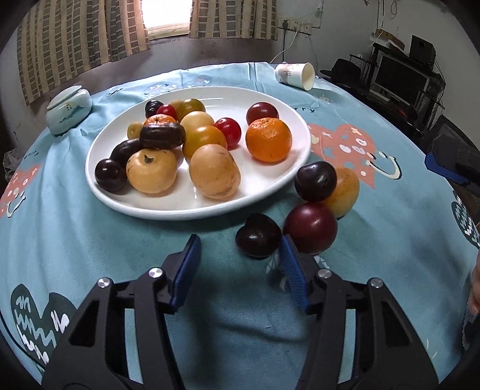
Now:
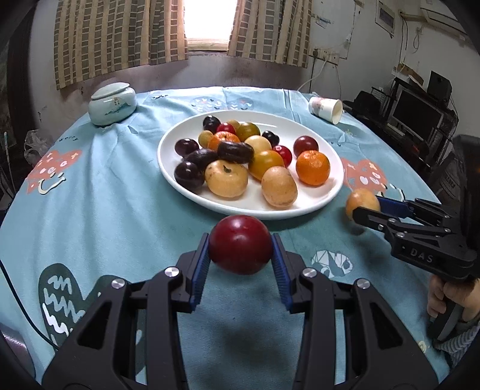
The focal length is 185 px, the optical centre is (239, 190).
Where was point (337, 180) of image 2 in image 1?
[300, 151]
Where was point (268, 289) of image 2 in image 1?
[203, 311]
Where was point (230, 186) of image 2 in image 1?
[149, 179]
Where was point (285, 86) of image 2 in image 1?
[253, 60]
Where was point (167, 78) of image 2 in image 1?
[132, 71]
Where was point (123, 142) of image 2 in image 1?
[72, 148]
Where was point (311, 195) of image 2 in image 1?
[268, 175]
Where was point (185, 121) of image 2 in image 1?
[125, 112]
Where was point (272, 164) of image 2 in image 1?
[204, 143]
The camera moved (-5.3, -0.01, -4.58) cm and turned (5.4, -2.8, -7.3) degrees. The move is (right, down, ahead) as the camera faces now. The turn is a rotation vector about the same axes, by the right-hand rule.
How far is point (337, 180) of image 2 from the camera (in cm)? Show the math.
Same point in image 1: (300, 151)
Lens distortion: too large to triangulate
Estimated depth ~ 20.9 cm
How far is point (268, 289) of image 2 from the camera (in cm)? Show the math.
Same point in image 1: (203, 311)
Lens distortion: too large to triangulate
Estimated depth ~ 13.8 cm
